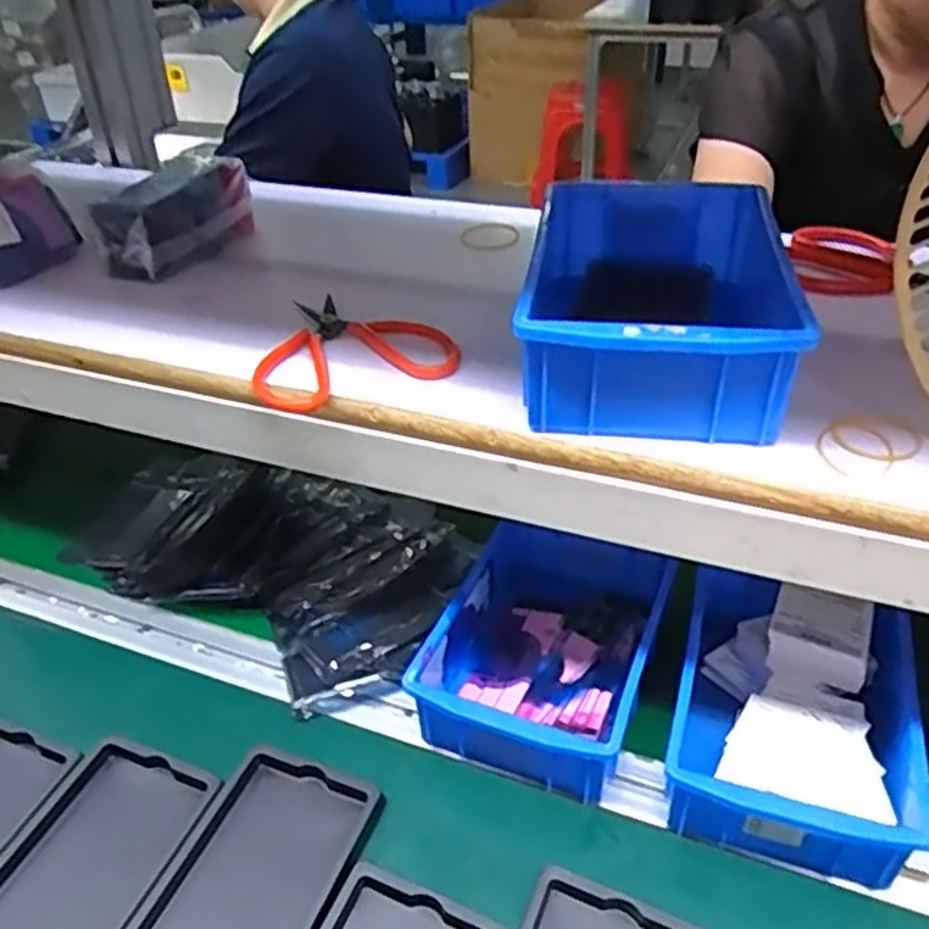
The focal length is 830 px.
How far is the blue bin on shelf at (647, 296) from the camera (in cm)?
45.0
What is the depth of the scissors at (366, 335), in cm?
48.3
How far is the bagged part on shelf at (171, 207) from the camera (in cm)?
59.8
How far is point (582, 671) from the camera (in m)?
0.524
